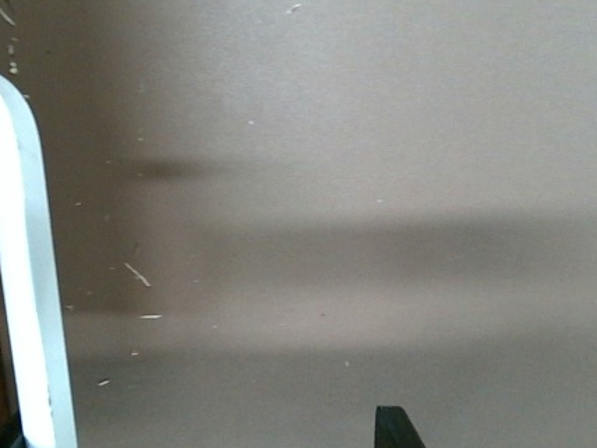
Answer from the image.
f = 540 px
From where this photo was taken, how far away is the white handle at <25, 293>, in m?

The white handle at <25, 293> sits about 0.113m away.

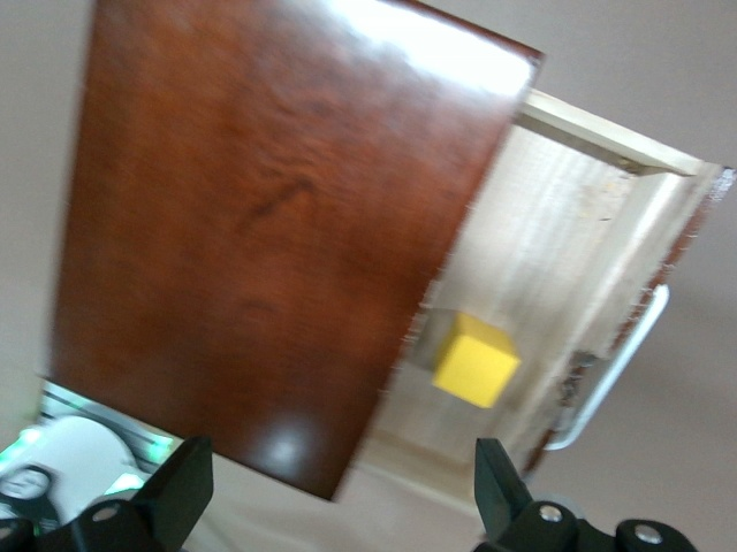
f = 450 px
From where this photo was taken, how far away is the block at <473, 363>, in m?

The block at <473, 363> sits about 0.342m away.

